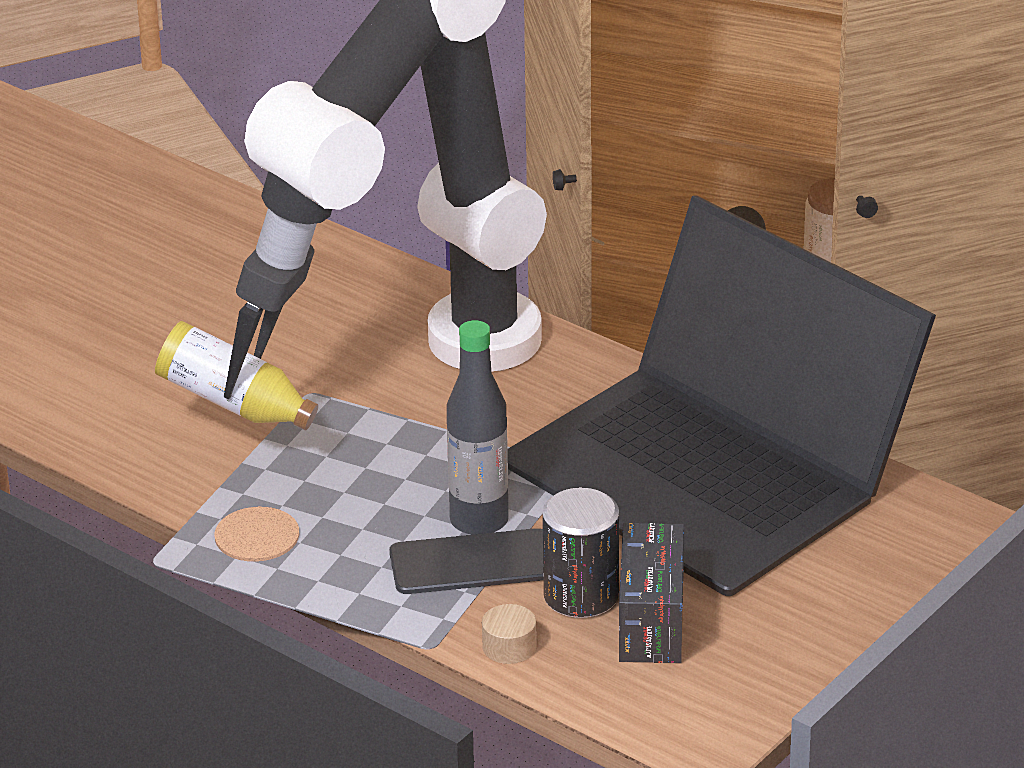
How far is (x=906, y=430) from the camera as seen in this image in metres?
4.582

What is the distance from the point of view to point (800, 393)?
3580 millimetres

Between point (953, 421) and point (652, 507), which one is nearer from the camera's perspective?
point (652, 507)

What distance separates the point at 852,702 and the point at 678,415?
63.0 centimetres

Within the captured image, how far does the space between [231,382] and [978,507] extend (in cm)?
76.9

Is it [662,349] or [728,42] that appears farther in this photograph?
[728,42]

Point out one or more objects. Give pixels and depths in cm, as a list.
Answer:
- can (580, 552): 334.4 cm
- phone (467, 561): 345.6 cm

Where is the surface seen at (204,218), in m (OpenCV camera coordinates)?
(-0.354, -0.191, 4.002)

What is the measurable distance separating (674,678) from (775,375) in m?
0.421

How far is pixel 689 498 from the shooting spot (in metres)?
3.529

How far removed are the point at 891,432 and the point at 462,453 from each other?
43.7cm

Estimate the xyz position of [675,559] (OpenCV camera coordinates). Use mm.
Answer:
(158, 169, 3350)

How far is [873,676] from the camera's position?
3098 millimetres

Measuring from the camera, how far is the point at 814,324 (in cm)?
356.5

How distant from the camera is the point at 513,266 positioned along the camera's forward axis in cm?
368.4

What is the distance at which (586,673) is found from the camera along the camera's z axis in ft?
10.917

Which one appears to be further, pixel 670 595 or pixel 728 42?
pixel 728 42

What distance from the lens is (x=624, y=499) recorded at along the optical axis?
11.580ft
